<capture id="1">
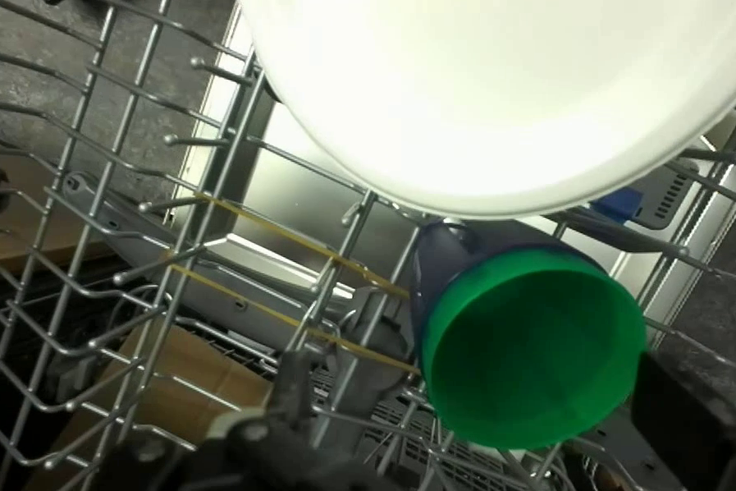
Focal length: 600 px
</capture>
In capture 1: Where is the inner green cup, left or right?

Right.

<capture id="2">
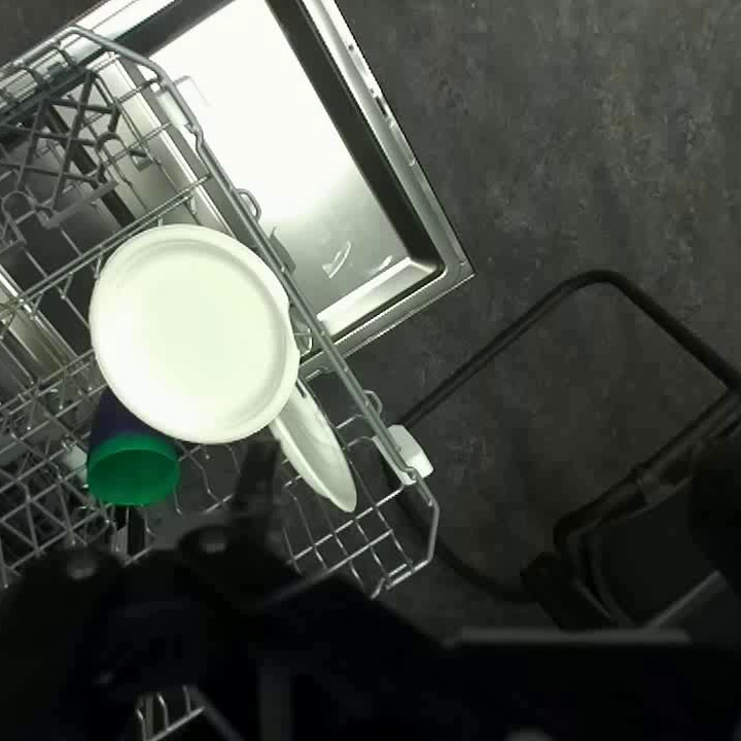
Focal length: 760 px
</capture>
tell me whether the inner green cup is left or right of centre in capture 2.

Left.

